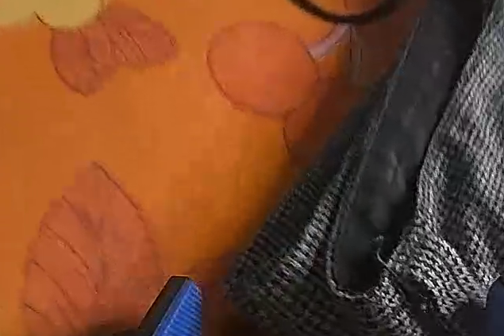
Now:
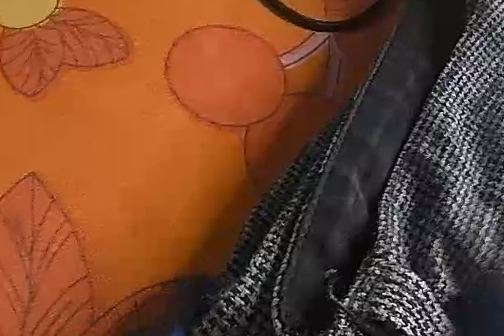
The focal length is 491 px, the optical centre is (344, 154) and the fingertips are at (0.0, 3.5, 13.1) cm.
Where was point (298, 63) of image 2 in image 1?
[325, 54]
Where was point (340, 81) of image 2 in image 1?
[363, 69]
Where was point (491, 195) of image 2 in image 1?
out of view
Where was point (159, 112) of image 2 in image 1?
[206, 103]
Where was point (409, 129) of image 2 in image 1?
[440, 114]
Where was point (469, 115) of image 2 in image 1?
[489, 103]
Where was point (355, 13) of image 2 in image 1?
[373, 5]
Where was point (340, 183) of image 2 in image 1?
[379, 161]
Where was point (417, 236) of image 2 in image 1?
[451, 206]
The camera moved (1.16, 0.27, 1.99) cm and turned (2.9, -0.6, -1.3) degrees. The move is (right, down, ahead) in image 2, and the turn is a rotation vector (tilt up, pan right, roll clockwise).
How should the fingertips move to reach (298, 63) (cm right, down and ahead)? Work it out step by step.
In image 1: (325, 54)
Lens distortion: small
With the camera's turn undone = (325, 54) rotated by (-2.9, 0.6, 1.3) degrees = (332, 79)
Disparity in x = 332 - 298 = 34 px
Pixels from centre = 332 - 344 = -12 px
Depth = (focal length * move right - pixels from centre * move ahead) / disparity = (491 * 1.16 - (-12) * 1.99) / 34 = (569.56 - (-23.88)) / 34 = 593.44 / 34 = 17.5 cm
Right of the camera = (x - centre x) * depth / focal length = (298 - 344) * 17.5 / 491 = -1.6 cm
Down from the camera = (y - centre y) * depth / focal length = (63 - 154) * 17.5 / 491 = -3.2 cm
From the fingertips = (right, down, depth) - fingertips = (-1.6, -3.2, 17.5) - (0.0, 3.5, 13.1) = (-1.6, -6.7, 4.4) cm
Is that point where the fingertips would close? no
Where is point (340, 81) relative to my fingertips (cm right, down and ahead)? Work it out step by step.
In image 1: (363, 69)
Lens distortion: small
With the camera's turn undone = (363, 69) rotated by (-2.9, 0.6, 1.3) degrees = (370, 95)
Disparity in x = 370 - 340 = 30 px
Pixels from centre = 370 - 344 = 26 px
Depth = (focal length * move right - pixels from centre * move ahead) / disparity = (491 * 1.16 - 26 * 1.99) / 30 = (569.56 - 51.74) / 30 = 517.82 / 30 = 17.3 cm
Right of the camera = (x - centre x) * depth / focal length = (340 - 344) * 17.3 / 491 = -0.1 cm
Down from the camera = (y - centre y) * depth / focal length = (81 - 154) * 17.3 / 491 = -2.6 cm
From the fingertips = (right, down, depth) - fingertips = (-0.1, -2.6, 17.3) - (0.0, 3.5, 13.1) = (-0.1, -6.1, 4.2) cm
Is that point where the fingertips would close? no
